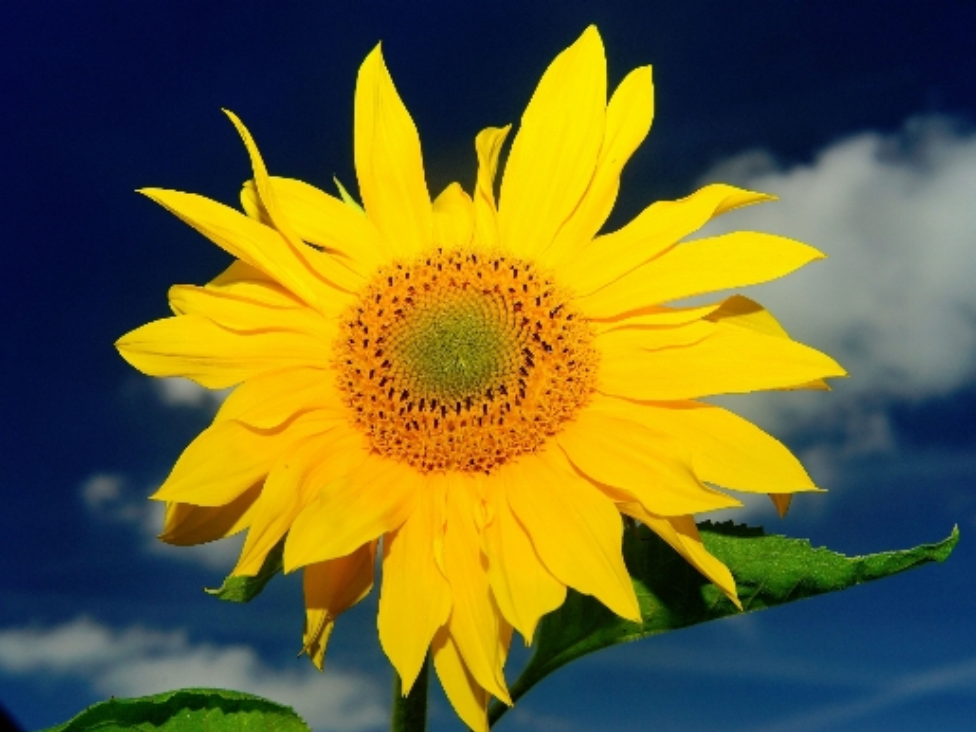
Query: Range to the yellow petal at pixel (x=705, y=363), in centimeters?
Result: Approx. 46.8 cm.
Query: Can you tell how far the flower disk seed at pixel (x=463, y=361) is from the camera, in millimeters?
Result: Approx. 487 mm.
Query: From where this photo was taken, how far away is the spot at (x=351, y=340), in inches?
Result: Approx. 19.5 in.
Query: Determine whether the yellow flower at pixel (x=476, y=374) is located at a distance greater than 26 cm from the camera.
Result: Yes.
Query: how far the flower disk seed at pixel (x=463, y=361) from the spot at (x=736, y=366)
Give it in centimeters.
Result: Approx. 7.7 cm.
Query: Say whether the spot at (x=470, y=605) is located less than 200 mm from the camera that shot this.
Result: No.
